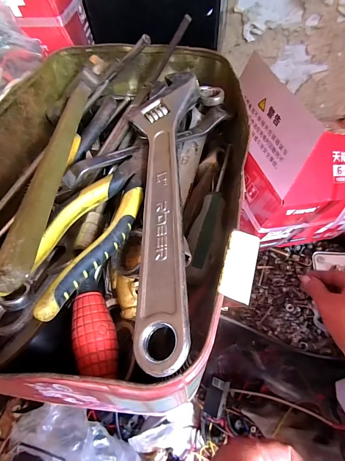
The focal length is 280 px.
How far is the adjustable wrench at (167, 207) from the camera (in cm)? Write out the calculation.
Opposite edges: (171, 77), (161, 376)
Real size parallel to the image plane ~ 23.4 cm
Apparent size = sqrt((171 - 161)**2 + (376 - 77)**2) = 299 px
Depth = focal length * real size / apparent size = 280 * 23.4 / 299 = 21.9 cm
